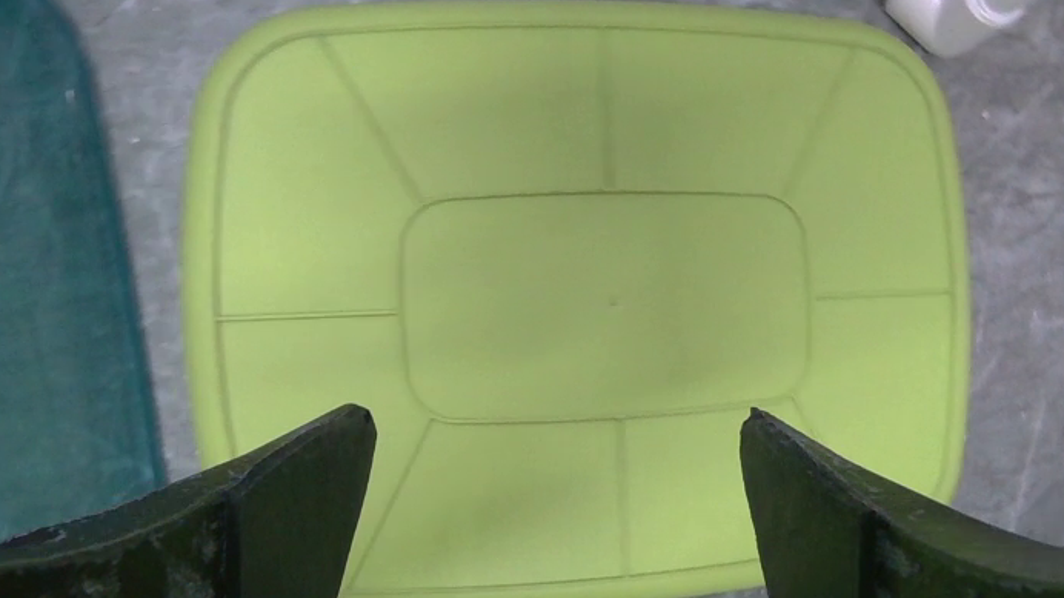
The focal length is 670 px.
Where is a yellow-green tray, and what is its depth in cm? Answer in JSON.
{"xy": [575, 220], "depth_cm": 25.5}
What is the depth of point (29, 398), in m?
0.300
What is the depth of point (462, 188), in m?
0.249
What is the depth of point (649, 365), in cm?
26.0
